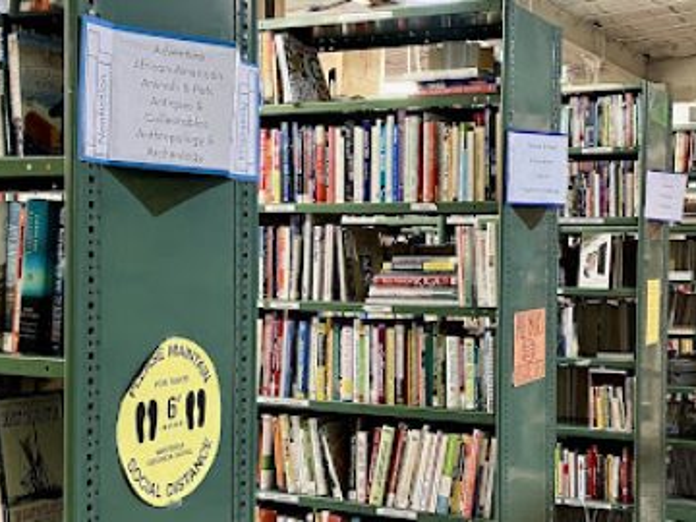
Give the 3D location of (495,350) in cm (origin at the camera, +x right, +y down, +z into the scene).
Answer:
(48, 29, 383)

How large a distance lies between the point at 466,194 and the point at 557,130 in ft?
1.46

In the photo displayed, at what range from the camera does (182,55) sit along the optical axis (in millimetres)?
2092

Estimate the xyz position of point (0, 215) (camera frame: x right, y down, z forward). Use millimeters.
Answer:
(-613, -80, 2134)

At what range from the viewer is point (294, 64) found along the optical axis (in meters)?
4.21

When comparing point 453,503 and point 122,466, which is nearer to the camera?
point 122,466

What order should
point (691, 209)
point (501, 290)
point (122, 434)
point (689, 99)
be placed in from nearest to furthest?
point (122, 434) → point (501, 290) → point (691, 209) → point (689, 99)

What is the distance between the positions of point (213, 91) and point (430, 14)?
74.6 inches

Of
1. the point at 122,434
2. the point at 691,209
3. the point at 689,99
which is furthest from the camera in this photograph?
the point at 689,99

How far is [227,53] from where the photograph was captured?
2.17 meters

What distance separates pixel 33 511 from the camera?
217 cm

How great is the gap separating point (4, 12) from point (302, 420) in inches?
88.2

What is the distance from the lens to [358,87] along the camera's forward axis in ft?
29.9

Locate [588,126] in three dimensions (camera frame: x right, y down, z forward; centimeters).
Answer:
(113, -63, 556)

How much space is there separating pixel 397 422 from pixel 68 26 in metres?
2.44

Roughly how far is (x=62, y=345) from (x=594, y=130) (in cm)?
392

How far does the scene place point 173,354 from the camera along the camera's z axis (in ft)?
7.11

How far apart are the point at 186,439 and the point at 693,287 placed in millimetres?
5060

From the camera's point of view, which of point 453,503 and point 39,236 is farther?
point 453,503

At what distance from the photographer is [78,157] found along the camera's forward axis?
1.94m

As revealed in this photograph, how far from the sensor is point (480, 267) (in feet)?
12.7

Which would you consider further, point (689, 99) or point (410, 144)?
point (689, 99)

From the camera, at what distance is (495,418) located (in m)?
3.83
